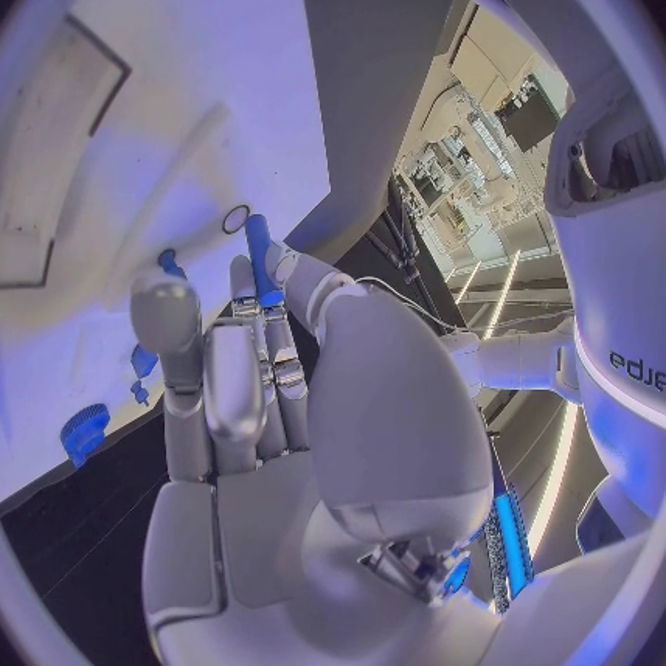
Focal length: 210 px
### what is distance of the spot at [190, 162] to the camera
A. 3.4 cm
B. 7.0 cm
B

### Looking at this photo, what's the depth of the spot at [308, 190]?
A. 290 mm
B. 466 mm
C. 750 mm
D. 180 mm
D

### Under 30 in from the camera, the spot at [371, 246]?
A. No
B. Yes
B

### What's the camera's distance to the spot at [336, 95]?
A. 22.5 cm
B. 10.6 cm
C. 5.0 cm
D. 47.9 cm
B

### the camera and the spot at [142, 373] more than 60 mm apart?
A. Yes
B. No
A

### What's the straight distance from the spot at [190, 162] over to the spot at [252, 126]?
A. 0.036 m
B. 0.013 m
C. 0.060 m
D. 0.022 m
A

